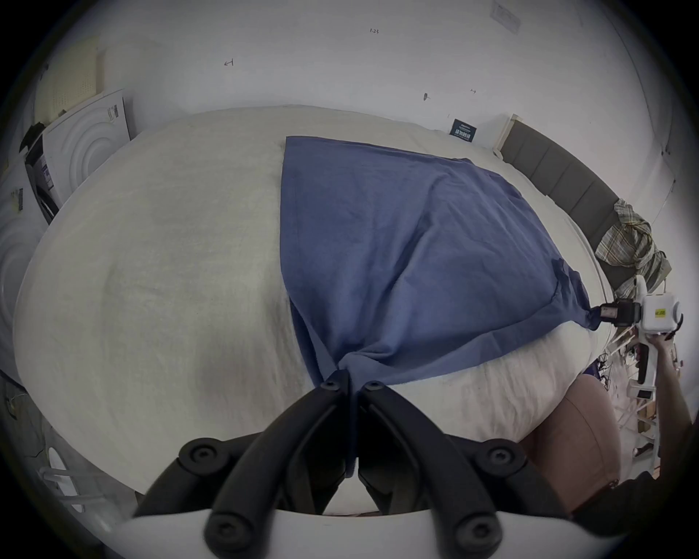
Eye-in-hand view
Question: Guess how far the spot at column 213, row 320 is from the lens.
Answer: 5.6 in

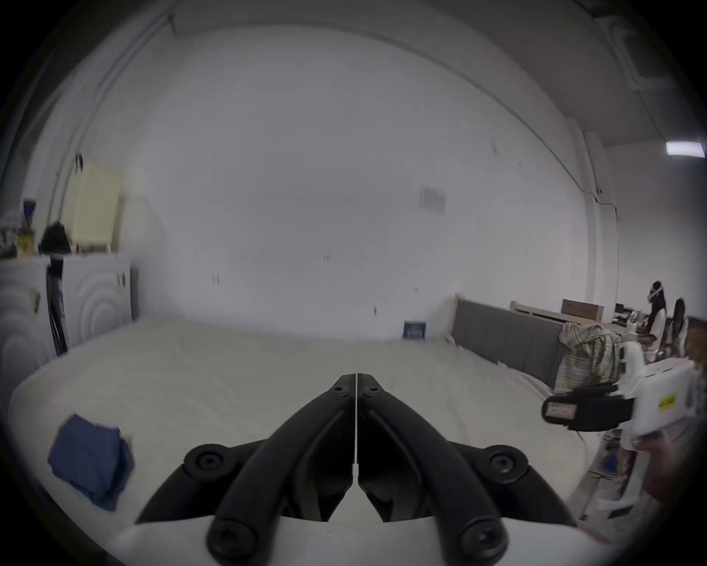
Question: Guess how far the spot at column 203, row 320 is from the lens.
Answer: 41.1 in

